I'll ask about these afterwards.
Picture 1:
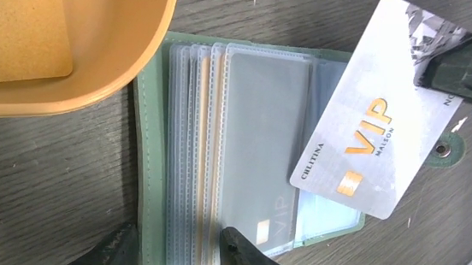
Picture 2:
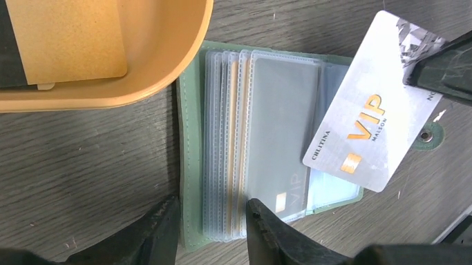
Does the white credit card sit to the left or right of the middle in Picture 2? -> Right.
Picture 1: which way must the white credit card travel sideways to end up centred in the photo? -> Left.
